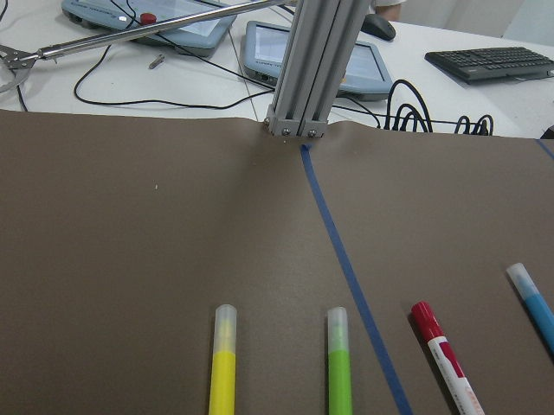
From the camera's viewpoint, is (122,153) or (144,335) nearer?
(144,335)

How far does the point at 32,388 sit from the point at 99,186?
0.577ft

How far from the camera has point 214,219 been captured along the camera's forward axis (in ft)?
1.190

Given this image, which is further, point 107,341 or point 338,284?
point 338,284

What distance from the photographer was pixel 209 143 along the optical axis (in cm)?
43.3

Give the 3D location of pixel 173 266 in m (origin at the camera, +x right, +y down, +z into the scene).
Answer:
(-0.082, 0.046, 0.320)

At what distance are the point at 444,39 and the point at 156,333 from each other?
3.899 feet

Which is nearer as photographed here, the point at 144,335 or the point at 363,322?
the point at 144,335

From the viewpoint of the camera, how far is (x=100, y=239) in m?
0.322

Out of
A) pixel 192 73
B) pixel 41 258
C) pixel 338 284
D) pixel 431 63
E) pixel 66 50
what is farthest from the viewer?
pixel 431 63

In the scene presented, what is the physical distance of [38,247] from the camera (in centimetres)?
30.5

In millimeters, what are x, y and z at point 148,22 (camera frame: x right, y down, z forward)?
(-232, -337, 726)

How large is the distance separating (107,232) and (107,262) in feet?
0.098

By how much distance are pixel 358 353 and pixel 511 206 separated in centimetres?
30.3

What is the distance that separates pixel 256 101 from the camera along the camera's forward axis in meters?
0.708

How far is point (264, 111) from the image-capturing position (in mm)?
694

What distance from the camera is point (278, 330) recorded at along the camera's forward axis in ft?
0.994

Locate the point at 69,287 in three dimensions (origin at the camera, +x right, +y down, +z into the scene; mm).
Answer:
(-149, 56, 289)

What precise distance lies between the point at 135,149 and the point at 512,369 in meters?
0.392

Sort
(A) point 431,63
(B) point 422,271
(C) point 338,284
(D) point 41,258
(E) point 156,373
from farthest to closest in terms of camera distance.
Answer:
(A) point 431,63, (B) point 422,271, (C) point 338,284, (D) point 41,258, (E) point 156,373

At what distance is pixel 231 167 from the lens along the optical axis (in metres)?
0.416

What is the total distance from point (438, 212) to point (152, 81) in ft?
1.659

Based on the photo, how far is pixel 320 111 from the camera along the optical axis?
1.489 ft
